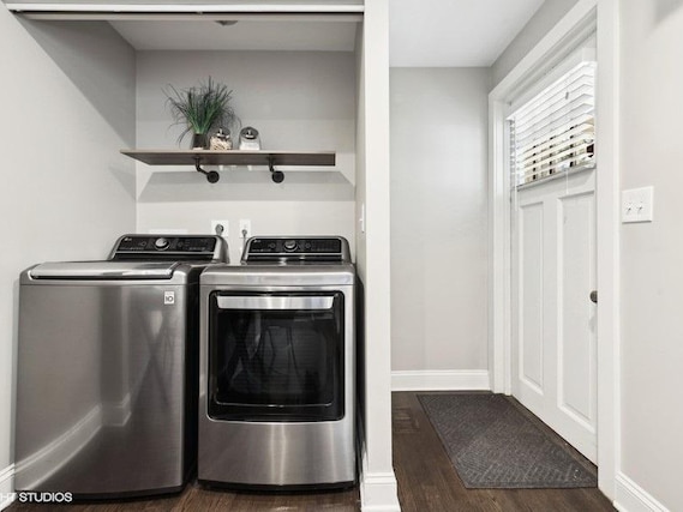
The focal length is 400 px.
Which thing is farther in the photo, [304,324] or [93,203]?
[93,203]

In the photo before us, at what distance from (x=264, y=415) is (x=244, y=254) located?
0.94m

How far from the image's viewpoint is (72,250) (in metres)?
1.95

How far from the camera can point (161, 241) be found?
7.34ft

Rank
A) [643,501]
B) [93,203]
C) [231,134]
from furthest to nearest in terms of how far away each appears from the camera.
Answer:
[231,134] → [93,203] → [643,501]

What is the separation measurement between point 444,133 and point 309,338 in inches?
71.2

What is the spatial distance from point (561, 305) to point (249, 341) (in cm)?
158

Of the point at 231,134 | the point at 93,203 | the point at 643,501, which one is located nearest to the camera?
the point at 643,501

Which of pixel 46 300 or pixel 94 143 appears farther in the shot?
pixel 94 143

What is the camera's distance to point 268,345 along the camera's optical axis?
5.43 feet

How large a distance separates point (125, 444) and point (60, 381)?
0.36 m

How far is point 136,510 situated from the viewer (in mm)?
1575

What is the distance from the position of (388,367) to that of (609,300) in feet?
2.98

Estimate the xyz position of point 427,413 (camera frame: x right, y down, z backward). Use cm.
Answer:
(52, 94, -238)

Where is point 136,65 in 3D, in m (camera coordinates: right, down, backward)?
(-1.25, -1.16, -2.49)

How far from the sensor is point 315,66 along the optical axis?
248cm

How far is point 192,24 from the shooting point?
2187mm

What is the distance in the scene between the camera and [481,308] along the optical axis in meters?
2.75

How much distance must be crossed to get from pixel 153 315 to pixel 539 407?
2.10 metres

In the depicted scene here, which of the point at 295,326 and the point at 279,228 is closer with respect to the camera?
the point at 295,326

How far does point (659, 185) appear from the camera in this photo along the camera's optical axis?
1.32 metres

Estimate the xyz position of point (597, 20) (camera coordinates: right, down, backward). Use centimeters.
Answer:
(107, -98, -165)

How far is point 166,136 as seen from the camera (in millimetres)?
2486
